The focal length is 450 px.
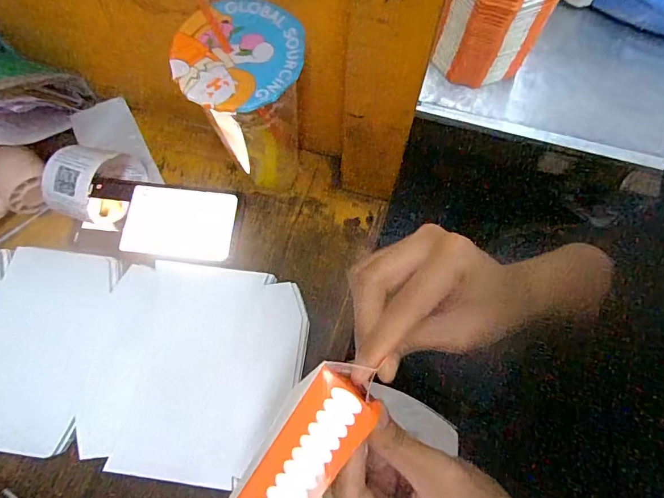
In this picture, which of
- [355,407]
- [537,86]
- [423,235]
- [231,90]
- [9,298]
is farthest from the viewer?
[537,86]

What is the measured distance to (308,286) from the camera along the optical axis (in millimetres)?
424

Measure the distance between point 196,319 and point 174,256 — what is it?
0.066 meters

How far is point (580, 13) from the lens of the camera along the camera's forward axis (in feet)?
1.809

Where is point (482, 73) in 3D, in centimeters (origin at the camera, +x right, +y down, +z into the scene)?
(16.5, -19.4, 49.9)

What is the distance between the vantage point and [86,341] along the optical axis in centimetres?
39.9

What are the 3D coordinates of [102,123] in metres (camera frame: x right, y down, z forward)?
(-0.252, -0.138, 0.476)

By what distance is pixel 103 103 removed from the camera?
0.478 metres

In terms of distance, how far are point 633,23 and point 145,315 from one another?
25.01 inches

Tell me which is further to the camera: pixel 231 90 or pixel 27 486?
pixel 27 486

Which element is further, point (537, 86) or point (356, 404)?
point (537, 86)

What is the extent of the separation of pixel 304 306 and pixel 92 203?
23.8 centimetres

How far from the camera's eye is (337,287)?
0.423 meters

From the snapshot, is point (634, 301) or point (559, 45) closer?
point (634, 301)

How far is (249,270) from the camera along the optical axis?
0.422 metres

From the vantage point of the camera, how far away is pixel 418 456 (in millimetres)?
222

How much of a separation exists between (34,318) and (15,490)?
0.144 m

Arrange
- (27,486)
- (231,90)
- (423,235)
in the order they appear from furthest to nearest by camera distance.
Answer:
(27,486), (231,90), (423,235)

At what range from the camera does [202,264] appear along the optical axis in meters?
0.421

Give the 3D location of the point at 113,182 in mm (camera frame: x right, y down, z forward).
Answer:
(-227, -69, 452)

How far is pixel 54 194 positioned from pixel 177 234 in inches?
4.63

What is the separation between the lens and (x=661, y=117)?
49.6 centimetres

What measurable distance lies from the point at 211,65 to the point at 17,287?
290 mm
